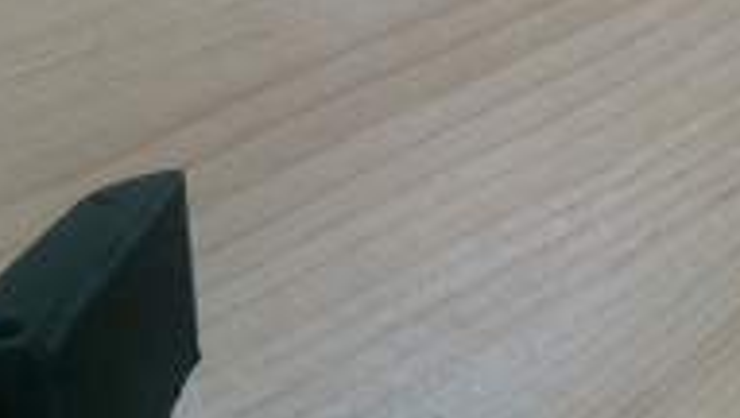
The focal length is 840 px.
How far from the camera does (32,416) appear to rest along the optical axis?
0.225 feet

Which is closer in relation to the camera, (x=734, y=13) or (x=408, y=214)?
(x=408, y=214)

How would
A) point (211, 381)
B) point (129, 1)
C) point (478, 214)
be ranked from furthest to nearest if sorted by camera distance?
1. point (129, 1)
2. point (478, 214)
3. point (211, 381)

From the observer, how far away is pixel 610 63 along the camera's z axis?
0.202 metres

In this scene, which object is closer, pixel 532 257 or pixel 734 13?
pixel 532 257

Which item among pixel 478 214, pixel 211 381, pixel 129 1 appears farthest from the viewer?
pixel 129 1

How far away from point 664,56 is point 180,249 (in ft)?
0.491

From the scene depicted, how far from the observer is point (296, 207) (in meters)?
0.179

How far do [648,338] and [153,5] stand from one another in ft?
0.451

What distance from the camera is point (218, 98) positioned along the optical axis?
192mm

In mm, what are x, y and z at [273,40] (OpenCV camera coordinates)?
(-23, -40, 201)

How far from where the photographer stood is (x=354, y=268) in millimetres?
172

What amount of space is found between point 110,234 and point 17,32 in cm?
13.5

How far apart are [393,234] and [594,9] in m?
0.085

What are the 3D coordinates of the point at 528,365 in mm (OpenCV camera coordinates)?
(31, 30, 163)

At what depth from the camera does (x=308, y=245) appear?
174 millimetres

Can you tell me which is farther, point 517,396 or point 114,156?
point 114,156

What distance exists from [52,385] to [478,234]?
0.119 metres

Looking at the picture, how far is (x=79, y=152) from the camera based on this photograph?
0.601ft

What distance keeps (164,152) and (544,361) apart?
9.1 centimetres

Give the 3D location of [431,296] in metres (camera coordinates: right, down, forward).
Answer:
(0.013, 0.017, 0.170)

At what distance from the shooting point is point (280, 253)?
0.173m

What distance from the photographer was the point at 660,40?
207 millimetres
